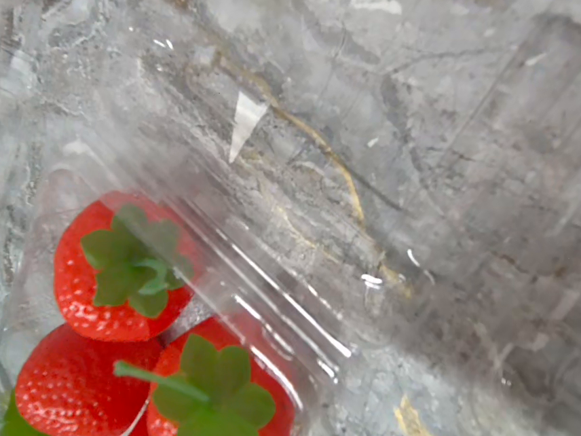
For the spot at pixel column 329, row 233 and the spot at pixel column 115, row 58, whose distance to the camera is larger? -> the spot at pixel column 115, row 58
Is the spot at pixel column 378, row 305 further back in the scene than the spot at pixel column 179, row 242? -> no
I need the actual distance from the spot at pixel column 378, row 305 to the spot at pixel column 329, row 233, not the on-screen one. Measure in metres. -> 0.022 m
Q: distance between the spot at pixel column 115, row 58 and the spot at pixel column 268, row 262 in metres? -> 0.078 m
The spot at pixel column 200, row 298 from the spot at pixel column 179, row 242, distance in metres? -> 0.019 m
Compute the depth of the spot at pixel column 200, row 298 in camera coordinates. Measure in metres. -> 0.152 m
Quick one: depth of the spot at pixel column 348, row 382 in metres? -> 0.131 m
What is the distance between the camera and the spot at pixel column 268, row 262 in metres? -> 0.136 m
